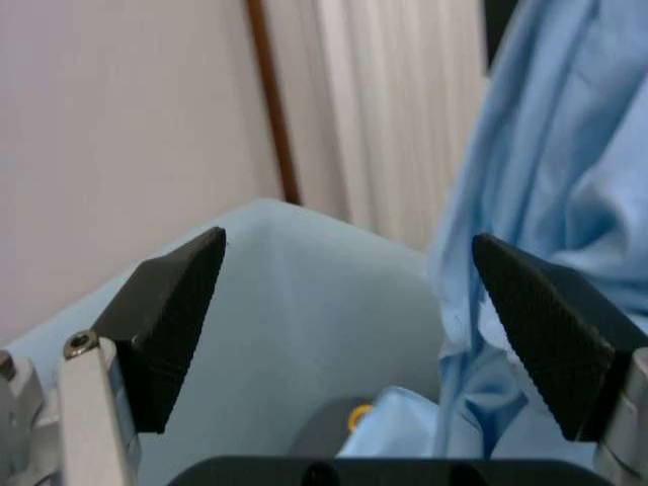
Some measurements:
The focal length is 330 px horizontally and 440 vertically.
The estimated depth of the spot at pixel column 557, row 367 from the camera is 9 cm.
